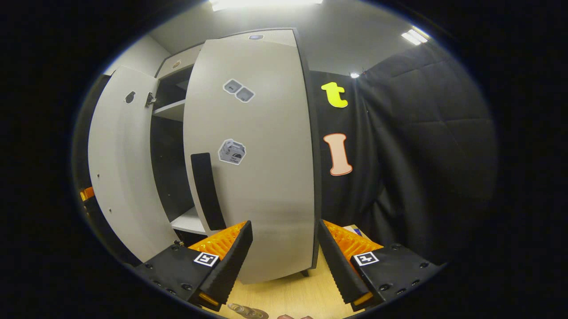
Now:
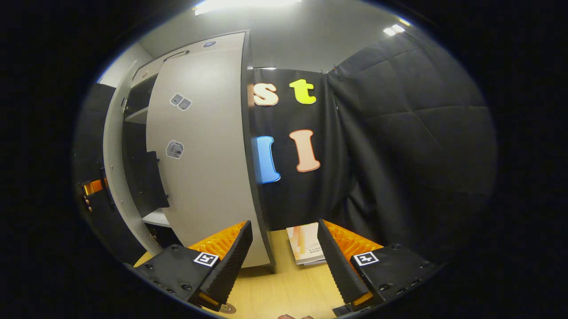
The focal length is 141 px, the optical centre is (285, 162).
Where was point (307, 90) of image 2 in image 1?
[339, 93]
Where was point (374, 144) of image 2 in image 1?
[405, 151]
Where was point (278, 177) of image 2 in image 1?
hidden
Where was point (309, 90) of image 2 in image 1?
[340, 94]
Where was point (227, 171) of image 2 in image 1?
[292, 175]
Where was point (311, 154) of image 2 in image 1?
[344, 158]
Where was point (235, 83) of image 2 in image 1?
[297, 78]
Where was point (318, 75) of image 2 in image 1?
[348, 79]
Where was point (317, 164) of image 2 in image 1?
[350, 168]
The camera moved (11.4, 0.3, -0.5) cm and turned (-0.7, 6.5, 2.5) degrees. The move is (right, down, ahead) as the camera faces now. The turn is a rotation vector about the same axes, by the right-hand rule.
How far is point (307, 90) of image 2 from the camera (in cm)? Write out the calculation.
In image 1: (339, 93)
Lens distortion: too large to triangulate
Estimated depth ≈ 97.4 cm
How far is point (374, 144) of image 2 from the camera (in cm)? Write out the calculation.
In image 1: (405, 151)
Lens distortion: too large to triangulate
Estimated depth ≈ 67.6 cm
